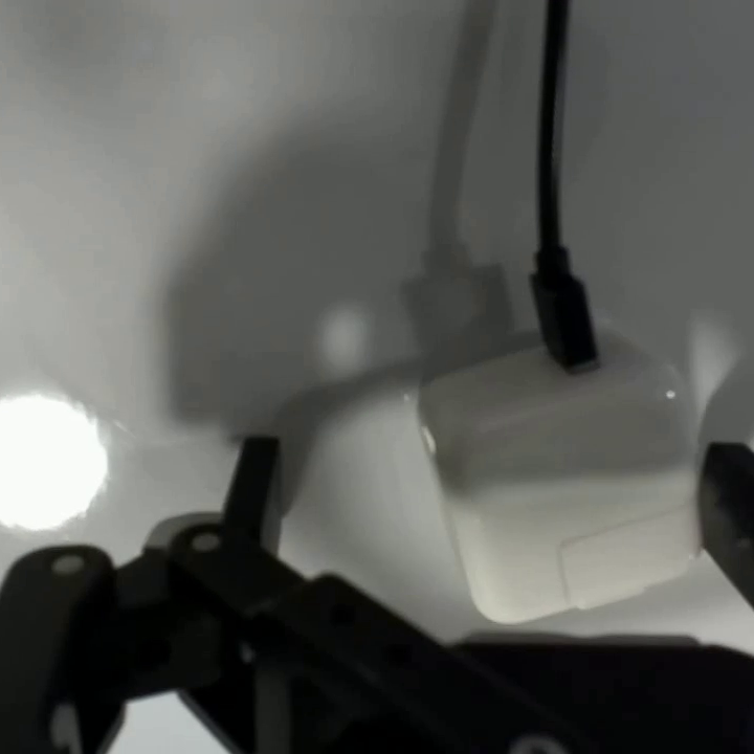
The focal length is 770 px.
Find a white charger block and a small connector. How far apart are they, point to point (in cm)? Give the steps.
White charger block: pixel (560, 448), depth: about 13.4 cm
Small connector: pixel (556, 289), depth: about 13.0 cm
Gap across the image: about 2.7 cm
Depth gap = 13.4 - 13.0 = 0.4 cm
Distance = sqrt(gap across the image^2 + depth gap^2) = sqrt(2.7^2 + 0.4^2) = 2.7 cm
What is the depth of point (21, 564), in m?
0.106
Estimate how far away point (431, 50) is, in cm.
13.2
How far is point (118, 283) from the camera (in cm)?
14.1
